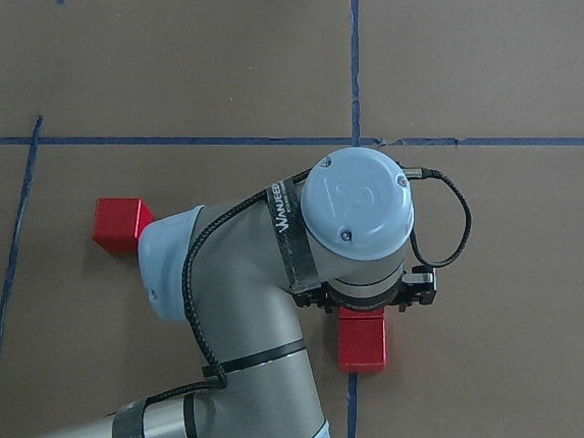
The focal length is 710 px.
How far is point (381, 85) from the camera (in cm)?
93.0
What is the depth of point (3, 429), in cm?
76.7
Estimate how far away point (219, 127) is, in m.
0.901
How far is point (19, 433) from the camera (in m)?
0.768
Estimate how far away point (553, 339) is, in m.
0.815
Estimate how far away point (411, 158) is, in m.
0.892
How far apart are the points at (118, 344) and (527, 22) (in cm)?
66.5
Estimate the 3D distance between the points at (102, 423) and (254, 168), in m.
0.451
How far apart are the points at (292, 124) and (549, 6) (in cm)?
39.2
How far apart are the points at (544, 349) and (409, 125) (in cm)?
32.0
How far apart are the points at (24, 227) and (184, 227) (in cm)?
46.0
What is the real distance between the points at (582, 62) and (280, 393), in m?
0.656
